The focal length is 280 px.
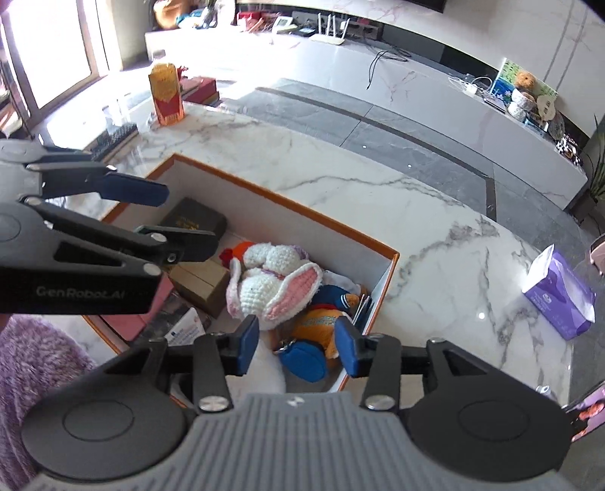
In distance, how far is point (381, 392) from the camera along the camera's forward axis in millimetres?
63

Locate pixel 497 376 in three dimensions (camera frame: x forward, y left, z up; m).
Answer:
(0.060, -0.052, -0.032)

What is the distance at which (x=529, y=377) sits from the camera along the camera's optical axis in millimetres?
299

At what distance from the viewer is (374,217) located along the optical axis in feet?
1.418

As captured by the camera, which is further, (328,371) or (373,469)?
(328,371)

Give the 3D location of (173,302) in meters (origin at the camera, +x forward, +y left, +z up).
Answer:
(0.210, 0.110, -0.034)

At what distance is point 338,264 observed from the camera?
312 millimetres

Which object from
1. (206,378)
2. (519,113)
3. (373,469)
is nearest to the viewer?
(373,469)

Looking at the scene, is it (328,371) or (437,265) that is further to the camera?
(437,265)

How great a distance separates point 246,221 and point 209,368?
28.7 cm

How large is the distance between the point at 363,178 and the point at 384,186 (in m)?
0.039

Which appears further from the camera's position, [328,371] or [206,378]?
[328,371]

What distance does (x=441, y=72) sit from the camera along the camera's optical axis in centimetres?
139.7

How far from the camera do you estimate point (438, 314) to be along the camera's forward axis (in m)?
0.350

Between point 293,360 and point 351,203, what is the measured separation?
282 mm

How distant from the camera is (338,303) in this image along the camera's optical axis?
280mm

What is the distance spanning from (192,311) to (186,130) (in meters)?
0.470

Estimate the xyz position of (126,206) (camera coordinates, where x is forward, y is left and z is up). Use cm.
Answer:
(27.8, 21.5, 6.6)

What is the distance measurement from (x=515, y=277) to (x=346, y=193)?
1.104 ft

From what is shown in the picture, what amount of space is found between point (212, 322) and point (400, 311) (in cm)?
23.2

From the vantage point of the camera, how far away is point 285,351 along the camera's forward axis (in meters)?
0.248

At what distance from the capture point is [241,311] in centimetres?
24.5

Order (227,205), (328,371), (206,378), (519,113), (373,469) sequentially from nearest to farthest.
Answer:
1. (373,469)
2. (206,378)
3. (328,371)
4. (227,205)
5. (519,113)
